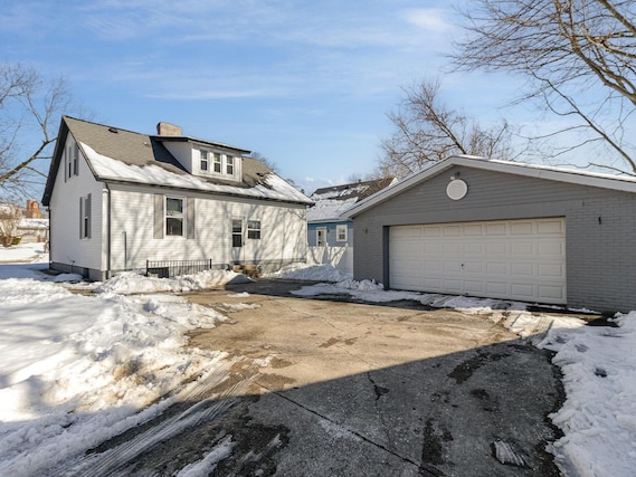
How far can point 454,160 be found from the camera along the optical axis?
10399 millimetres

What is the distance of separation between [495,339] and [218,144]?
14.3 metres

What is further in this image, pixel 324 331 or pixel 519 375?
pixel 324 331

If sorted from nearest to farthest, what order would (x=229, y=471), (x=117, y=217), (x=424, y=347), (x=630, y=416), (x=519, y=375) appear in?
(x=229, y=471), (x=630, y=416), (x=519, y=375), (x=424, y=347), (x=117, y=217)

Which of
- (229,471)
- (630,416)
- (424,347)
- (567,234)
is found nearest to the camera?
(229,471)

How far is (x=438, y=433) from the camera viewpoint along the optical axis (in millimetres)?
3160

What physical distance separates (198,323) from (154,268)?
776 centimetres

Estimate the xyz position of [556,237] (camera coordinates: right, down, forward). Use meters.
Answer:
(6.07, -0.03, 9.11)

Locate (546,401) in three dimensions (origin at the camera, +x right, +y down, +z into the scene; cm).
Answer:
(244, 175, 382)

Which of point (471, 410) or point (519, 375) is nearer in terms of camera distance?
point (471, 410)

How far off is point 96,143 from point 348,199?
19.4m

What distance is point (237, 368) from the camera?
4620 mm

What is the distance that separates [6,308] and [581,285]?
12.3 m

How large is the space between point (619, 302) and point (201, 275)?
12170 millimetres

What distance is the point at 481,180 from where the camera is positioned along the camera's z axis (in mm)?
10050

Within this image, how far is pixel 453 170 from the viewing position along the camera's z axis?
34.9 ft

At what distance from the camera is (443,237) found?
1101 centimetres

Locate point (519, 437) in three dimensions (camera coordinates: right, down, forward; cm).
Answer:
(177, 175, 313)

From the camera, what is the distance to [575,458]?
109 inches

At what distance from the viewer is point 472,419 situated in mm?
3443

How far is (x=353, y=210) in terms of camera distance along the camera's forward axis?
1263cm

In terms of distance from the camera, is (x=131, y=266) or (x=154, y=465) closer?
(x=154, y=465)

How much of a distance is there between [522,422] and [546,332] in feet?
12.4
